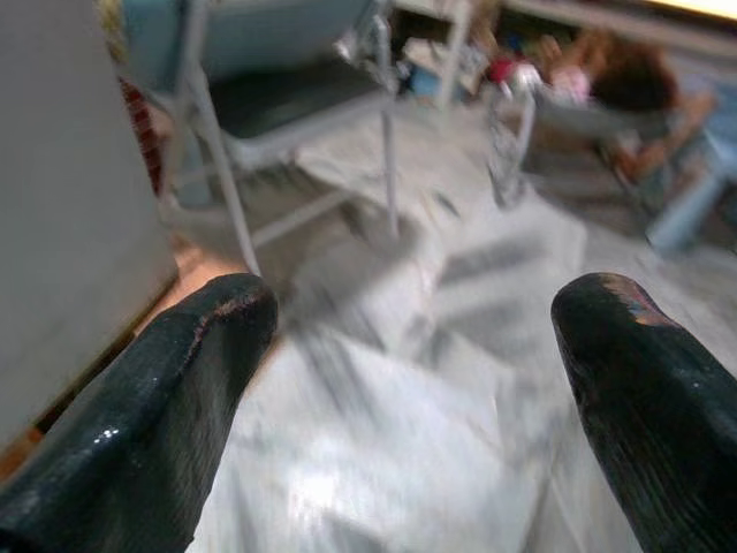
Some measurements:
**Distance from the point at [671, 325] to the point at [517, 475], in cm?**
The straight-line distance between the point at [517, 475] and the point at [671, 325] is 84.2 centimeters.

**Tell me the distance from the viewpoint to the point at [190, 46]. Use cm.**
The depth at the point at [190, 46] is 64.4 centimeters.

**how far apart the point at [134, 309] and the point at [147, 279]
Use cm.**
The segment joining the point at [134, 309] and the point at [147, 279] has a length of 4.8 centimeters.

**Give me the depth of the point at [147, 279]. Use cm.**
Relative to the camera, the point at [147, 279] sits at a depth of 71.1 centimeters.

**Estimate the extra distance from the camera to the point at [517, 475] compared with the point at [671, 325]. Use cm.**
The depth of the point at [517, 475] exceeds that of the point at [671, 325] by 73.9 centimeters.

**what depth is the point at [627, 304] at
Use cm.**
The estimated depth of the point at [627, 304] from the camera is 8.3 centimeters.

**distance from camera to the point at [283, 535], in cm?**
Along the camera's viewing axis, the point at [283, 535] is 72.0 centimeters out.

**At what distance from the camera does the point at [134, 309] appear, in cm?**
By my estimate, the point at [134, 309] is 70.1 centimeters from the camera.

